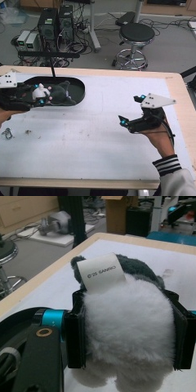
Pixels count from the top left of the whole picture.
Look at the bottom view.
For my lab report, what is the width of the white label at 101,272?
22mm.
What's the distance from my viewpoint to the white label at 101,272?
91mm.
